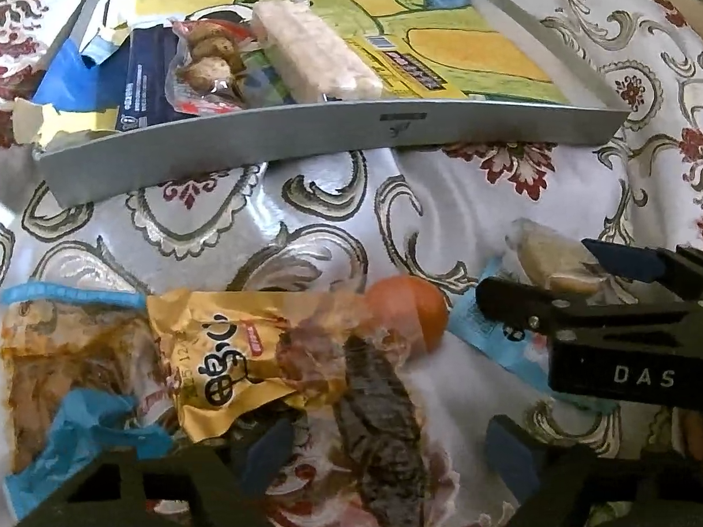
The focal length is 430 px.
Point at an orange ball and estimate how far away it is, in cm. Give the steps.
Position in the image: (409, 305)
Opposite edges: (377, 282), (441, 338)
Apparent size = √((441 - 377)² + (338 - 282)²) = 85 px
Physical size ≈ 3.6 cm
Depth = focal length × physical size / apparent size = 430 × 3.6 / 85 = 18.2 cm
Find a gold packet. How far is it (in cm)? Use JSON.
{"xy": [225, 357], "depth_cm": 14.8}
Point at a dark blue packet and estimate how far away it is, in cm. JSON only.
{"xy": [147, 81], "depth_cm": 17.0}
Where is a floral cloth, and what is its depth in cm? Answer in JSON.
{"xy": [300, 219], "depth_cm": 17.4}
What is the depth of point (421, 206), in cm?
20.9
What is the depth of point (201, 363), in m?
0.144
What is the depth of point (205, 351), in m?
0.146
